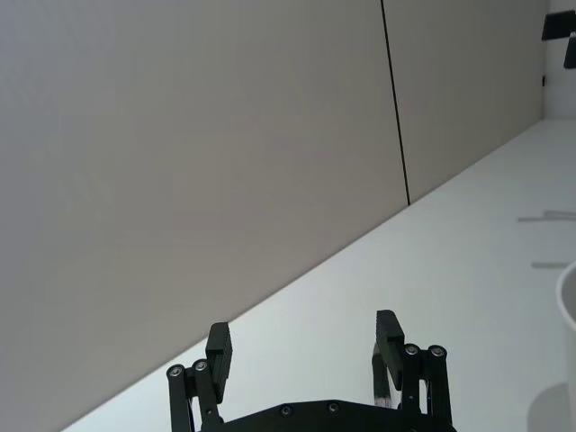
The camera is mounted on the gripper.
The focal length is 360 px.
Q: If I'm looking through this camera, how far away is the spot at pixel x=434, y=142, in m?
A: Around 0.519 m.
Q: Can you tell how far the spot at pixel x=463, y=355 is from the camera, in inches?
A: Roughly 10.7 in from the viewpoint.
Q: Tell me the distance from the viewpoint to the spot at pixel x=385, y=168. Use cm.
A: It's about 47.1 cm away.
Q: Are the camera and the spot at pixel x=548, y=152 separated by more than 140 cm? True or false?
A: false
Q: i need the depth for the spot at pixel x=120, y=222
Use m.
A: 0.301 m, roughly.
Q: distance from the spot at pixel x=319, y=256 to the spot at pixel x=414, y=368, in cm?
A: Roughly 28.6 cm in a straight line.
